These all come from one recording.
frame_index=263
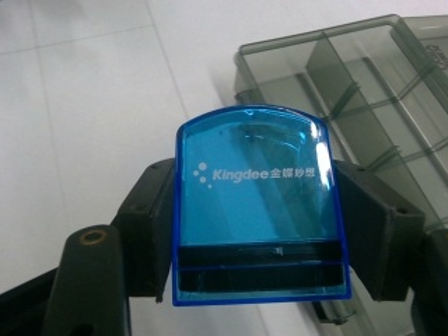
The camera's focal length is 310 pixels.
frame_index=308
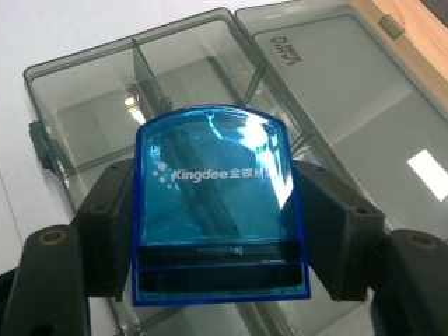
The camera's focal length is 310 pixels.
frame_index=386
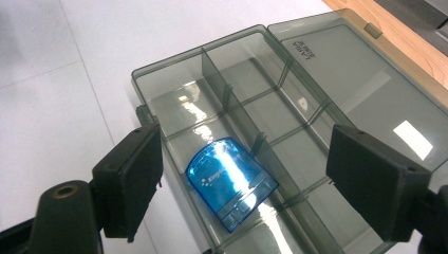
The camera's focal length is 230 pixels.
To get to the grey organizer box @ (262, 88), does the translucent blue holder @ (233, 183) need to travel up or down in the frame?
up
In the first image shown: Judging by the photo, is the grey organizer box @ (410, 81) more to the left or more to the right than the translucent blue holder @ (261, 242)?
right
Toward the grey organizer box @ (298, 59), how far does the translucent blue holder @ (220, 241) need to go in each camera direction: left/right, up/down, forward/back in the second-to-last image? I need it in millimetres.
right by 78 mm, then up by 101 mm, then forward by 156 mm
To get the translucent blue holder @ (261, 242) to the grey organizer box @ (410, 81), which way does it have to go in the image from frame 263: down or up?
up
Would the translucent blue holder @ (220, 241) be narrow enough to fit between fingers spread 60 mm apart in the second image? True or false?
true
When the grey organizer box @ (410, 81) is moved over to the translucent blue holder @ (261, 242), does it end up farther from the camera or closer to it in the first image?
closer
